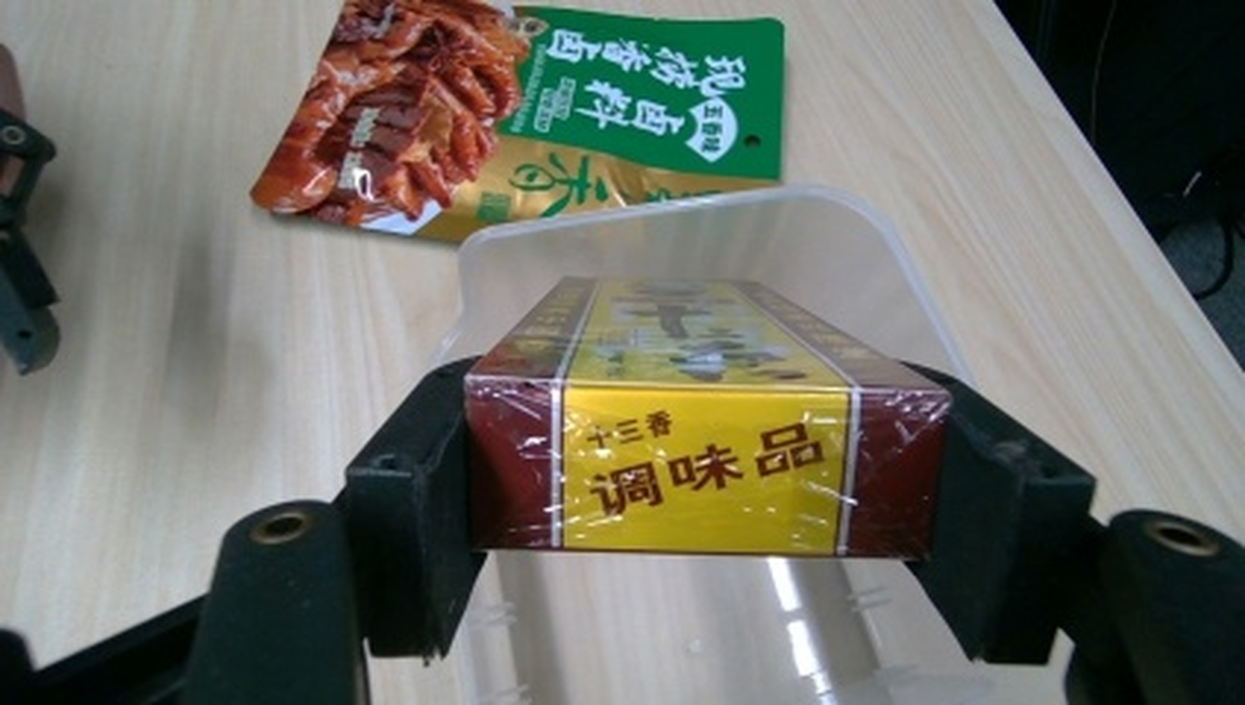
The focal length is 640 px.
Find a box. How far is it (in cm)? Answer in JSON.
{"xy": [697, 427], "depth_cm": 7.8}
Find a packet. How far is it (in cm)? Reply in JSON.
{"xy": [485, 116], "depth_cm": 29.7}
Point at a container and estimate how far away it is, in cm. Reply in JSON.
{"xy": [594, 627], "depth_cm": 21.8}
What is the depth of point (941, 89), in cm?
35.5
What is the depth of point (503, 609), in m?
0.218
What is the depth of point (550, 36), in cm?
32.5
